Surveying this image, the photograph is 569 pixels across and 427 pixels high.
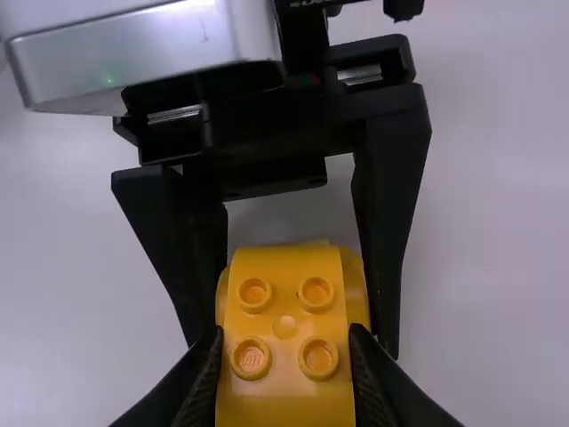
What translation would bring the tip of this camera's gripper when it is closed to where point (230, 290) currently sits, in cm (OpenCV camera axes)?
(-1.6, -1.4, 0.4)

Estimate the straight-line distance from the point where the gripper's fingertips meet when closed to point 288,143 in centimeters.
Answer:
5.9

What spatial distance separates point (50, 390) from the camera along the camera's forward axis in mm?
147

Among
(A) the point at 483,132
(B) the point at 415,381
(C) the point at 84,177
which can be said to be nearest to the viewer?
(B) the point at 415,381

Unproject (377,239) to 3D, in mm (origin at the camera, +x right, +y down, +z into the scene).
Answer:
(28, 7, 107)

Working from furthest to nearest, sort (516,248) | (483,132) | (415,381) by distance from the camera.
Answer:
1. (483,132)
2. (516,248)
3. (415,381)

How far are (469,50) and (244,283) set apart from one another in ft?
0.761

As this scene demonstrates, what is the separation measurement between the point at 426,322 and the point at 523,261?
5.1 centimetres

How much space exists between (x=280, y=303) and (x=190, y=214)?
4.2cm

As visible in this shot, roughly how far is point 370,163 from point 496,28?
0.721ft

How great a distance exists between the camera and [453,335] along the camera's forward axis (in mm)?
134

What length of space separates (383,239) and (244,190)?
5.9cm

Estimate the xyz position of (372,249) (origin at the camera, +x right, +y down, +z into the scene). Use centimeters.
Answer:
(2.7, 1.0, 10.8)

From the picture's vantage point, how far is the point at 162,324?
15.6 cm

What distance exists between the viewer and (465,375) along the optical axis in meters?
0.126

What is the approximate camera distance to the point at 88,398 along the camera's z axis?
0.468 ft

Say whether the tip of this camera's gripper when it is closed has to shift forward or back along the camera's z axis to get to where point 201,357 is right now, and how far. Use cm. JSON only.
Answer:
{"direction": "back", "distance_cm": 2.2}

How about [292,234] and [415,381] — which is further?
[292,234]

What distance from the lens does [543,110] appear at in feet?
0.629

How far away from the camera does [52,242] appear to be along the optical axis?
195 mm

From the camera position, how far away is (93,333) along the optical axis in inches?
6.26

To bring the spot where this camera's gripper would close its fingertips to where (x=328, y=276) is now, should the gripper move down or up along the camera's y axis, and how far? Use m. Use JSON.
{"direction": "up", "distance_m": 0.018}

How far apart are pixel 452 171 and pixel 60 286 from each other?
8.24 inches

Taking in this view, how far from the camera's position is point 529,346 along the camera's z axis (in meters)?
0.128

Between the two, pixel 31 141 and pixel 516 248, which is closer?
pixel 516 248

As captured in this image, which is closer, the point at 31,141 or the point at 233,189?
the point at 233,189

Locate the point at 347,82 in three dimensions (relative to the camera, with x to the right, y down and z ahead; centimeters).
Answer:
(1.9, -4.1, 10.5)
